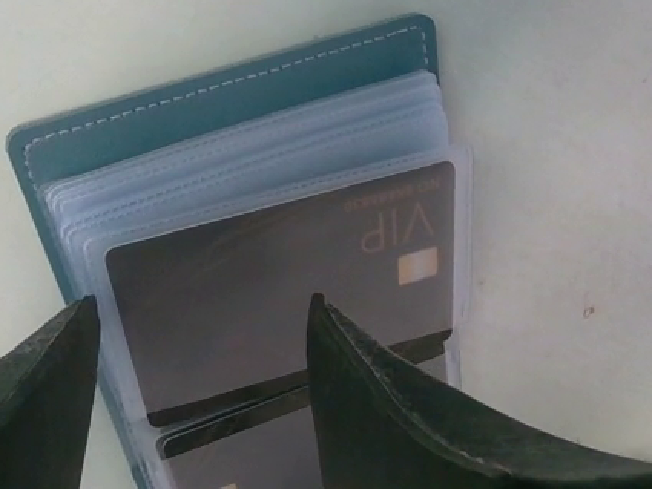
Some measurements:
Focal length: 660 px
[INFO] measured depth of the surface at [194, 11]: 144 millimeters
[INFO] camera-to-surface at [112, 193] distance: 140 millimeters
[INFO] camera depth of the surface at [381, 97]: 156 millimeters
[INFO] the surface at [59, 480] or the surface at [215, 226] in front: the surface at [59, 480]
